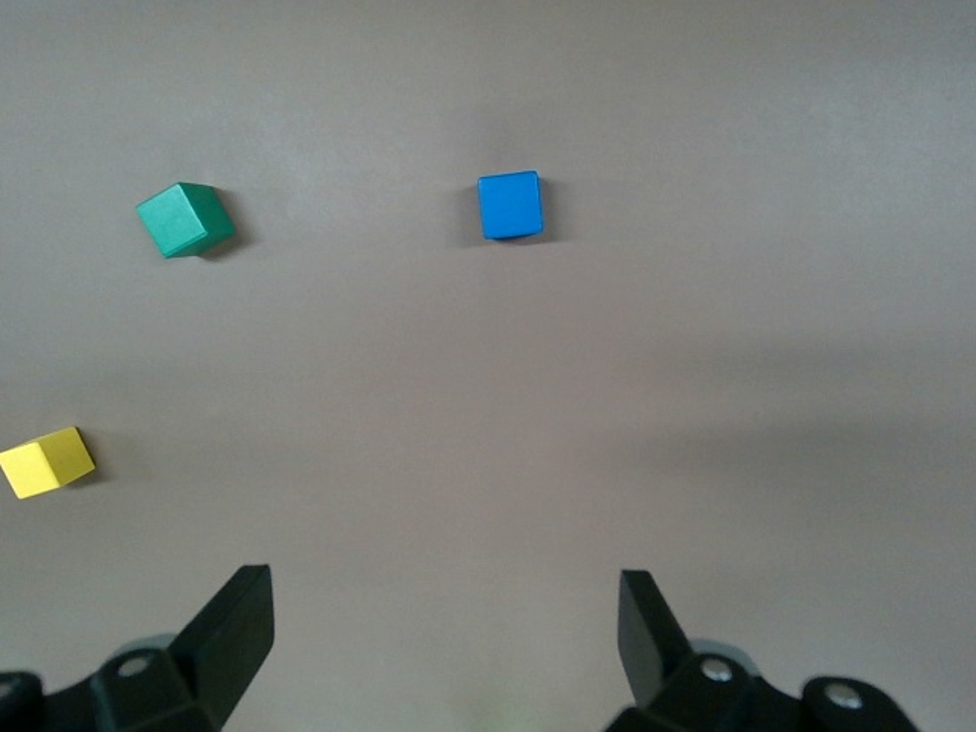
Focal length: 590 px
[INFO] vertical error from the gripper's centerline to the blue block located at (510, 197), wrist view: 16.1 cm up.
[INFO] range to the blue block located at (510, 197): 48.0 cm.
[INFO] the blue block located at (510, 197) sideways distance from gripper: 2.9 cm right.
